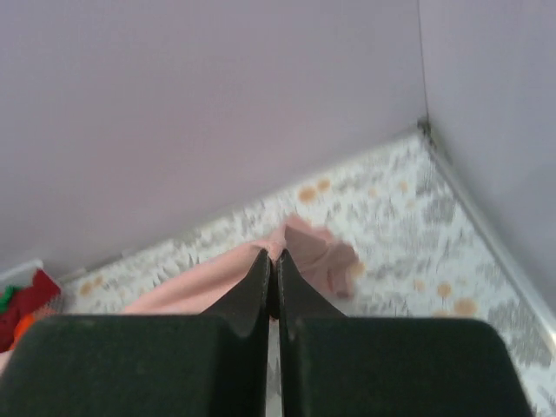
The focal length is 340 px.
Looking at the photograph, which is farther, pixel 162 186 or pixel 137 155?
pixel 162 186

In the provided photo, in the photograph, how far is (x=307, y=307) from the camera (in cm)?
8.3

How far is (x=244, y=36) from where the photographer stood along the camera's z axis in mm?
510

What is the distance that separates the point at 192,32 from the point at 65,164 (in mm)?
352

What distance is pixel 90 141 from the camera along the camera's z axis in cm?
60.3

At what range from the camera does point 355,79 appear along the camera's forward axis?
60.2 cm

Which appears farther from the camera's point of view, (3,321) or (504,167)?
(3,321)

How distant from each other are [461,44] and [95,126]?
57.4cm

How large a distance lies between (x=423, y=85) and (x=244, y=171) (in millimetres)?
389

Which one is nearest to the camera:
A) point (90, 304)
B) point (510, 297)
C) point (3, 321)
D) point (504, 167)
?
point (504, 167)

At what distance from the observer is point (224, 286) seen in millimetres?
193

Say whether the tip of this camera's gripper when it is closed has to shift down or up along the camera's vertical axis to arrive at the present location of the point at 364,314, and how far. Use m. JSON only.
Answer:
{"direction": "down", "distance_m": 0.149}

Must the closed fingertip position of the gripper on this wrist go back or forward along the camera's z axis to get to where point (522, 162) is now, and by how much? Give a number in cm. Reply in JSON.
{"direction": "forward", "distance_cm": 25.1}

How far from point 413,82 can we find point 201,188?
0.472 m

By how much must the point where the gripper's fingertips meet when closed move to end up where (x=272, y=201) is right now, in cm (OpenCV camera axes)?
(-1.2, -4.4, 60.9)

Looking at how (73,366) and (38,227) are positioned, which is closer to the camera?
(73,366)

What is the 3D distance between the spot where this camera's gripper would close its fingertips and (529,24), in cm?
33.4

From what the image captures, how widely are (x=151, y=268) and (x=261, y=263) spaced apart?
2.454 feet

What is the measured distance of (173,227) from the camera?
2.734 feet

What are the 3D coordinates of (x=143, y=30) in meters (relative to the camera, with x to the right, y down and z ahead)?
(-0.190, -0.257, 0.477)

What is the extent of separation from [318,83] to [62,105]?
423mm

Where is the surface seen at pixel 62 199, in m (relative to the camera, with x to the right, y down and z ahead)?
(-0.448, -0.027, 0.700)

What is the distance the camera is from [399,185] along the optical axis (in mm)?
648

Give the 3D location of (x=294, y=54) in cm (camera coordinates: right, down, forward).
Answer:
(2.5, -25.4, 54.5)

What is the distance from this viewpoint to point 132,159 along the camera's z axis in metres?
0.651

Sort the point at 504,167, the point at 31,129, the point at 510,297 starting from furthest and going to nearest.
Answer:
the point at 31,129 > the point at 510,297 > the point at 504,167

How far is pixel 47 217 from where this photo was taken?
736 millimetres
